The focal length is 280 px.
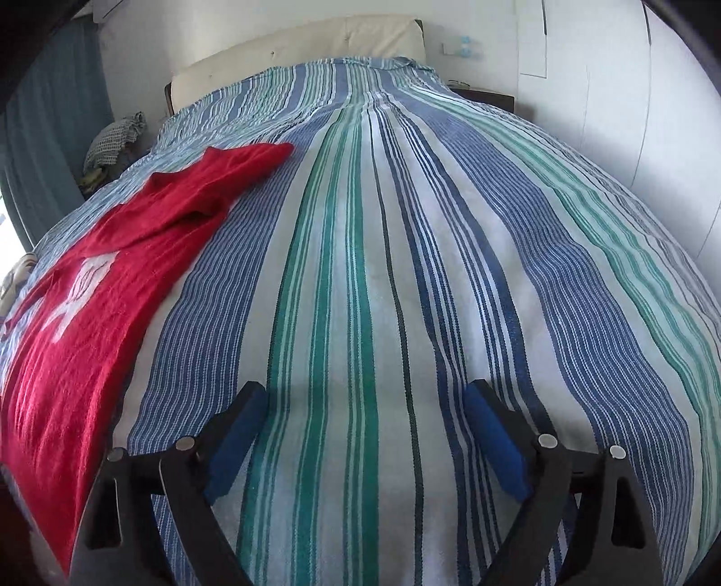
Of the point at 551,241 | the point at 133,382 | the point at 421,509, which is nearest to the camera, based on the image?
the point at 421,509

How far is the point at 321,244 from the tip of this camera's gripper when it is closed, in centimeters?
8.4

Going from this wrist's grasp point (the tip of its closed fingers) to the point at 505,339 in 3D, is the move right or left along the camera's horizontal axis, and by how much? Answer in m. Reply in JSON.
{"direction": "right", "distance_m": 0.056}

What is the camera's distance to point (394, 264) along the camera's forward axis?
0.450 ft

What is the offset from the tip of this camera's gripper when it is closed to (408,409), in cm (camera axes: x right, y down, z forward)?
(1.4, -0.3, -4.0)

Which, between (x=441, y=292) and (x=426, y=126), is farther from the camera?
(x=426, y=126)

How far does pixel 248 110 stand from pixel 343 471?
1374mm

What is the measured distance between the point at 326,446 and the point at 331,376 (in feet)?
0.090

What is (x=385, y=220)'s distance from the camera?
0.164 meters

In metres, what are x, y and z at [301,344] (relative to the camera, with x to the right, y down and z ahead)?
(-0.025, 0.014, 0.113)

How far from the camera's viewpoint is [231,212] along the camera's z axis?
20.2cm

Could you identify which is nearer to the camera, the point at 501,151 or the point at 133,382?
the point at 133,382

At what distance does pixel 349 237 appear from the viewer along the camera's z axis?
15.8cm

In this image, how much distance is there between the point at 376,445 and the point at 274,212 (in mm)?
175

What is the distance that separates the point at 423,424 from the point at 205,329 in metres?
0.110

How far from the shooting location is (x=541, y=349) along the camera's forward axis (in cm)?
9.4

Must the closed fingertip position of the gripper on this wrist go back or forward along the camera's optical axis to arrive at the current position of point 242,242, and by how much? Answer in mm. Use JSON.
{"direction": "forward", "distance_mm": 42}

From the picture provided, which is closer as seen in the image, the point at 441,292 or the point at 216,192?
the point at 441,292

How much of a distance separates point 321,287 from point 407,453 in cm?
8.6

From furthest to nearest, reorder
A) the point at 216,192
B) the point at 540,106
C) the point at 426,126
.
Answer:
the point at 540,106
the point at 426,126
the point at 216,192

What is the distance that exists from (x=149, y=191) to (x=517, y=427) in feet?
1.638

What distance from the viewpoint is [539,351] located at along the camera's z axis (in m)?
0.093

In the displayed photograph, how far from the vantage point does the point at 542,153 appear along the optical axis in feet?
0.680

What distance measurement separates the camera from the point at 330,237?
160 mm

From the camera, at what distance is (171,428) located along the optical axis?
89 mm

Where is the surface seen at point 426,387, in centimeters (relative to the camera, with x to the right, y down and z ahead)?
(2.3, 2.7, 9.4)

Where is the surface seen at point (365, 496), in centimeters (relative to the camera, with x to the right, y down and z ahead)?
(0.1, 5.7, 7.1)
